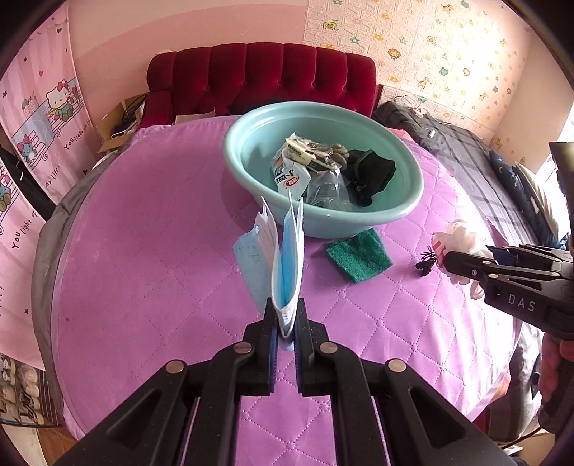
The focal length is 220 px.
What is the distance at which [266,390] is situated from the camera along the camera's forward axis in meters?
0.07

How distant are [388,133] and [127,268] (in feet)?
1.45

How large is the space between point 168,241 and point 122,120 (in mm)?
1213

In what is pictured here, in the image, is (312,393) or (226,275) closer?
(312,393)

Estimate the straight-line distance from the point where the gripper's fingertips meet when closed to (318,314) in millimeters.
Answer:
127

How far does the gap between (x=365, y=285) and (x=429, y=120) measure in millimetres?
1510

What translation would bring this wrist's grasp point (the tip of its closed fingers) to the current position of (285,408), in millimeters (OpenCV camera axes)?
(3, 132, 56)

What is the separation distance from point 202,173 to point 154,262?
17.2 cm

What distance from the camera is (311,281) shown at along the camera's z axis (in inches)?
10.35

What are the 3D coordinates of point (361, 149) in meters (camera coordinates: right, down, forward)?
(0.136, -0.172, 0.339)

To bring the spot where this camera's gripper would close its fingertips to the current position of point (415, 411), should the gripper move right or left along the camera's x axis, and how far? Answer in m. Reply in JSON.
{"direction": "right", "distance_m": 0.040}

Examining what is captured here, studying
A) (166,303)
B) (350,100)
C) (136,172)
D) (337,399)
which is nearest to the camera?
(337,399)

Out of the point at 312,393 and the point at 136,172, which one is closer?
the point at 312,393

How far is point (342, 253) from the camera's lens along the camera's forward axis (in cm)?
27.7

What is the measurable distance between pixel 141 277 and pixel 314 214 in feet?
0.74

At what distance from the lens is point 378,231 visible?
30.8 cm

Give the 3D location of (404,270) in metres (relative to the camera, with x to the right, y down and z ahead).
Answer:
(0.170, 0.032, 0.275)

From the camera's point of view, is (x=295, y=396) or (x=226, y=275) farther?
(x=226, y=275)

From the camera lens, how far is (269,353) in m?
0.08

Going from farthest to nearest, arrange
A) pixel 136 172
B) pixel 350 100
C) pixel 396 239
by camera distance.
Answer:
pixel 350 100 → pixel 136 172 → pixel 396 239

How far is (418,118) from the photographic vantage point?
102.7cm

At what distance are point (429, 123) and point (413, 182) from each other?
4.389ft

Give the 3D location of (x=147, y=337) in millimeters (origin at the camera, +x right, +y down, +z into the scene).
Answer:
(-157, 104, 206)

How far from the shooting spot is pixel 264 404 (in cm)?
18.7

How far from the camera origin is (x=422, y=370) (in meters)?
0.20

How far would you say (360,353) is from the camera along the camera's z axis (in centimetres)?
22.1

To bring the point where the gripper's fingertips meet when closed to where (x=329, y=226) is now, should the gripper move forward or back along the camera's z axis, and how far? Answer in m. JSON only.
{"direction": "forward", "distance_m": 0.106}
